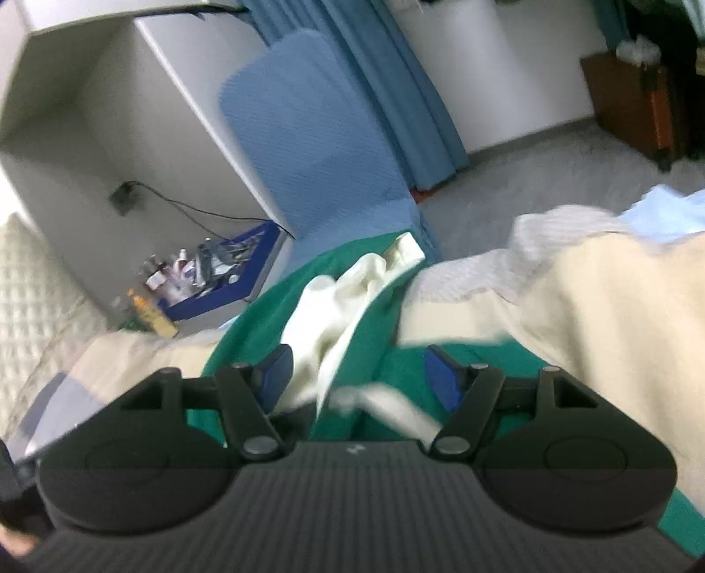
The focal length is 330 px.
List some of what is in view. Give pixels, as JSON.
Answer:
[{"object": "cream drawstring", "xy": [397, 406]}]

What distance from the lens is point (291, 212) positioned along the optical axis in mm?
961

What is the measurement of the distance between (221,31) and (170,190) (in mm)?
665

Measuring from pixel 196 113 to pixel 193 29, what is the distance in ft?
1.276

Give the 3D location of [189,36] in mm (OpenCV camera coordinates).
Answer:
(-555, -795, 755)

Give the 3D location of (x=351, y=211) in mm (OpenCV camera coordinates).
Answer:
(-22, -193, 922)

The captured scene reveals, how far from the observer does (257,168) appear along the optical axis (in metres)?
0.894

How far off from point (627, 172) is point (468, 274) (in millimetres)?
1348

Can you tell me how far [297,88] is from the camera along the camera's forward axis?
0.732 metres

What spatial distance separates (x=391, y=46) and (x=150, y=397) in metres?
1.564

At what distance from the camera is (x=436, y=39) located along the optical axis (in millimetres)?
1204

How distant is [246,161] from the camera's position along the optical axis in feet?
2.957

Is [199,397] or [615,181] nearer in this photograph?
[199,397]

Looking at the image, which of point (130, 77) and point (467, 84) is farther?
point (467, 84)

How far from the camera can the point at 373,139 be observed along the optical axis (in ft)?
2.577

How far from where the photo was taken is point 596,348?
14.6 cm

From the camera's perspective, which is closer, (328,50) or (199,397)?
(199,397)

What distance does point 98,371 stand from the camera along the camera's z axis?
0.405 meters
